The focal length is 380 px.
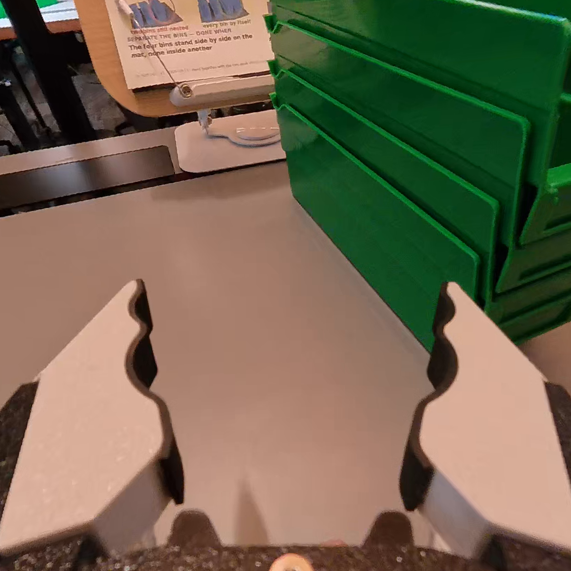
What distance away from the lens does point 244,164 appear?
0.50 metres

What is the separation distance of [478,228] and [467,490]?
14.7 cm

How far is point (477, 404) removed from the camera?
3.07 inches

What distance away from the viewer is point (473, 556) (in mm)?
59

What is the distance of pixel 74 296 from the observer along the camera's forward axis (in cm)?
33.9

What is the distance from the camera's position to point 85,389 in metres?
0.08

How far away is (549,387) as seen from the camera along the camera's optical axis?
8.2 centimetres

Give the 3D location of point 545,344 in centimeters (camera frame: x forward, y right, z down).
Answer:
(26.6, 18.7, 4.4)

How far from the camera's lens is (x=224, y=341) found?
0.29 m

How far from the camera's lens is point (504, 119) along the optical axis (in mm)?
153

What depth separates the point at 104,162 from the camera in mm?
535

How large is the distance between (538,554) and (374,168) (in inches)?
9.20

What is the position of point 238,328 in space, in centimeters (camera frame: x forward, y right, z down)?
(29.9, -3.6, 3.6)

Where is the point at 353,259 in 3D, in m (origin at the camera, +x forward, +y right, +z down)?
(0.333, 0.060, -0.020)
